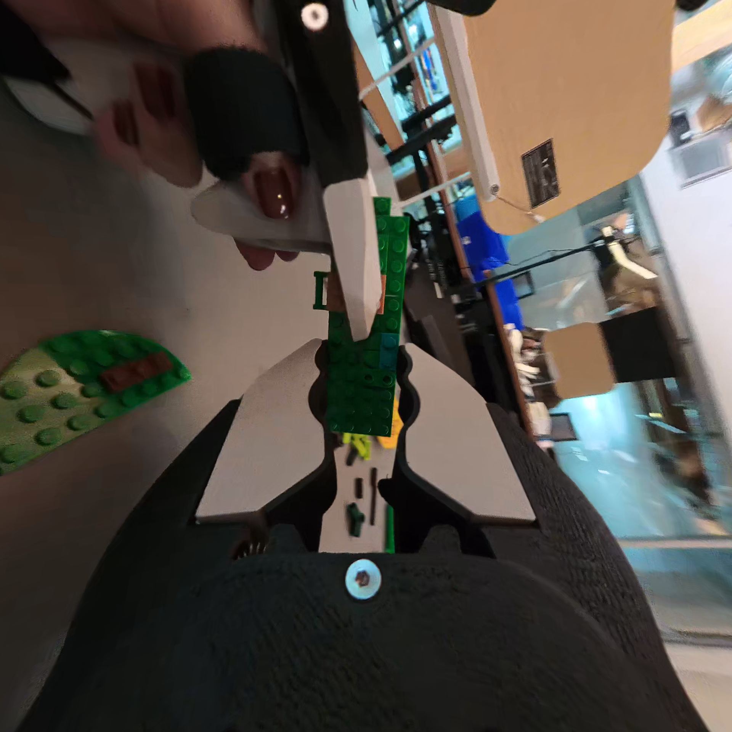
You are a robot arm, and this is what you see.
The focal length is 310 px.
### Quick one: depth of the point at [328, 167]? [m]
Estimated at 0.091 m.

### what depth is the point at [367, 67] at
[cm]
Close to 48.3 cm.

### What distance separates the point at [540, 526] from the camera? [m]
Close to 0.062 m.

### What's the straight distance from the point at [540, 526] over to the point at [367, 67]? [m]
They're about 0.656 m apart.

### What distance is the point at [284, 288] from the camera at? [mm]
Roughly 225 mm.

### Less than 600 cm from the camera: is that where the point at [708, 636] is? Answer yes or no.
yes

